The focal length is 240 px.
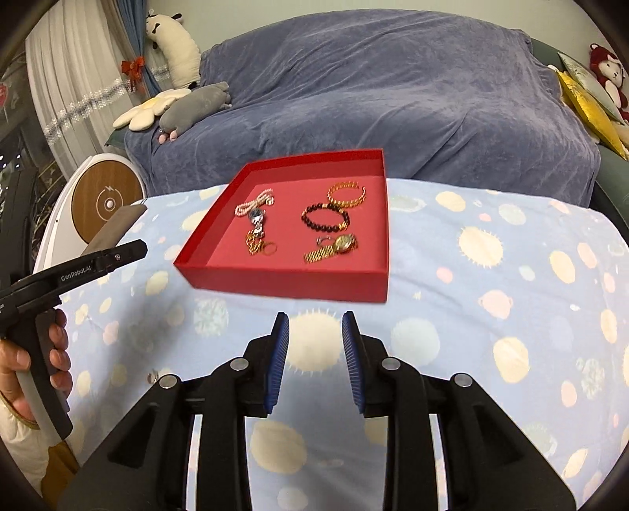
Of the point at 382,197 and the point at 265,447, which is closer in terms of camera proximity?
the point at 265,447

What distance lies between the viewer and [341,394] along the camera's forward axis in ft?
0.577

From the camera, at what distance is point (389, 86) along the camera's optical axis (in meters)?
0.803

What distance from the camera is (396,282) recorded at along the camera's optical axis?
0.239 m

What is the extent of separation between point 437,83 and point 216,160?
3.284 feet

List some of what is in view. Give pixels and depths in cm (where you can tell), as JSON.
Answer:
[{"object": "red open box", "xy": [283, 281], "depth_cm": 22.7}, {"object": "gold watch", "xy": [332, 248], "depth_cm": 28.0}, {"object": "ring", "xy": [152, 377]}]

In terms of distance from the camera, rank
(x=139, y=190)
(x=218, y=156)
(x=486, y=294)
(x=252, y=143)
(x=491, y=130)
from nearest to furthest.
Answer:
1. (x=486, y=294)
2. (x=491, y=130)
3. (x=252, y=143)
4. (x=218, y=156)
5. (x=139, y=190)

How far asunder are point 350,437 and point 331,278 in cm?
13.7

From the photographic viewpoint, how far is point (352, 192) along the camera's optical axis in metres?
0.356

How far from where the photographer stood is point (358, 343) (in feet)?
0.306

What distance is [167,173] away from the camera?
38.85 inches

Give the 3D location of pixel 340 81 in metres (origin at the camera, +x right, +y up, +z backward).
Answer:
(0.116, 0.779, -0.878)

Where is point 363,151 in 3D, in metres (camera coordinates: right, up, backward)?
(0.076, 0.162, -0.349)

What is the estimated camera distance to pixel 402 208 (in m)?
0.314

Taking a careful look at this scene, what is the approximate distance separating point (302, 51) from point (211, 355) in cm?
128.5

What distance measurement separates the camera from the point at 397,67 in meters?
0.784

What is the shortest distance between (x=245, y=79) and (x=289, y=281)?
4.656 ft

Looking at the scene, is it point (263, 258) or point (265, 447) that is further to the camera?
point (263, 258)
